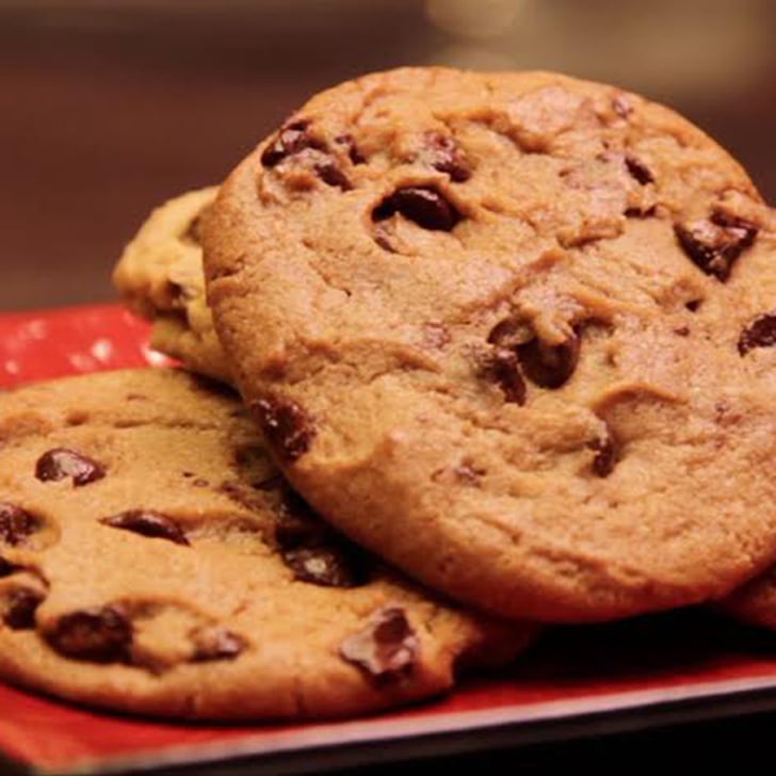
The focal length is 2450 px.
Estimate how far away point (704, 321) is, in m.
0.339
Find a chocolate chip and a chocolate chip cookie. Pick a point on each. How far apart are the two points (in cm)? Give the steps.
Chocolate chip: at (147, 524), depth ≈ 31.6 cm
Chocolate chip cookie: at (173, 283), depth ≈ 36.3 cm
Offset in the image plane ≈ 3.3 cm
Depth offset = 36.3 - 31.6 = 4.7 cm
Distance = √(offset in the image plane² + depth offset²) = √(3.3² + 4.7²) = 5.7 cm
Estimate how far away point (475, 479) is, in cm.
31.2
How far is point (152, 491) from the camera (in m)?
0.325
